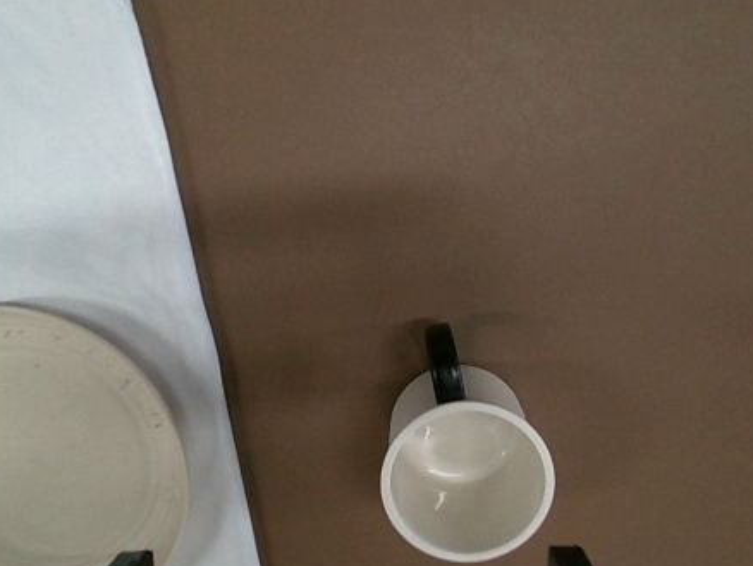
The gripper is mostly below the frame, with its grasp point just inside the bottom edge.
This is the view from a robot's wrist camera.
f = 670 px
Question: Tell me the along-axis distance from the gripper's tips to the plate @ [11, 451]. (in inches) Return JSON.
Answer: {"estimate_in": 10.7}

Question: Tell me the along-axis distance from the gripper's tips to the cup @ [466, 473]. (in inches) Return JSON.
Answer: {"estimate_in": 10.8}

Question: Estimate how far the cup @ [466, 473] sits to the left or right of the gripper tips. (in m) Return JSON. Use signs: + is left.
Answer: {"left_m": -0.061}

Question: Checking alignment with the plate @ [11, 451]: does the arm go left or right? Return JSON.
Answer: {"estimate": "left"}

